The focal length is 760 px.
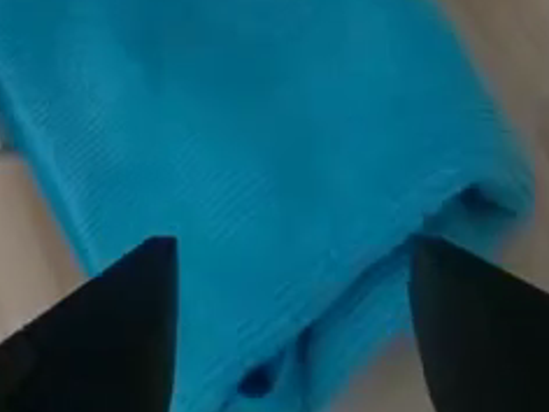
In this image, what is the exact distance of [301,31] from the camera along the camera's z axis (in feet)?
0.575

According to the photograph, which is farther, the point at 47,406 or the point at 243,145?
the point at 243,145

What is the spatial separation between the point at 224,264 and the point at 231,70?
0.047 m

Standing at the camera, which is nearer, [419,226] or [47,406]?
[47,406]

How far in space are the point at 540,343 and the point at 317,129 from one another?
0.096 metres

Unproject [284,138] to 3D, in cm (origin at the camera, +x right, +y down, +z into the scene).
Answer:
(0.2, -1.5, 16.8)

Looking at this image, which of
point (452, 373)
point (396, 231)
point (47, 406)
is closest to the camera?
point (47, 406)

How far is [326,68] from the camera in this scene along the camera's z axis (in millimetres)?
169

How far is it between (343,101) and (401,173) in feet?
0.076

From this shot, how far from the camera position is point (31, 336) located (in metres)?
0.073

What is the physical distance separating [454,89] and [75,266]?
12.1 centimetres

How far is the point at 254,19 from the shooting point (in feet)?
0.595

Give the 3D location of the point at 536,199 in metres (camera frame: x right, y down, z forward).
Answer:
(0.058, -0.002, 0.170)

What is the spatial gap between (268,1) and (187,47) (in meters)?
0.023

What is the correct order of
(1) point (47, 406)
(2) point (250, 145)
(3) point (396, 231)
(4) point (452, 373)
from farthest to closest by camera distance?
(2) point (250, 145)
(3) point (396, 231)
(4) point (452, 373)
(1) point (47, 406)

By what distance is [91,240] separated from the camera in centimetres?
18.8

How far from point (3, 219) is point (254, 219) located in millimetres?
105

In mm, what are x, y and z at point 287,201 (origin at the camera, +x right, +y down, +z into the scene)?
(3, -1, 163)

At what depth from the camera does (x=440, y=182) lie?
0.147 metres

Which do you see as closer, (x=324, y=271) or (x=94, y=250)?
(x=324, y=271)

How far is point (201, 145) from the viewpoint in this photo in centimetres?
17.7

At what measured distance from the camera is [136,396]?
0.259ft

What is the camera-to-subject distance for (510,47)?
6.97 inches
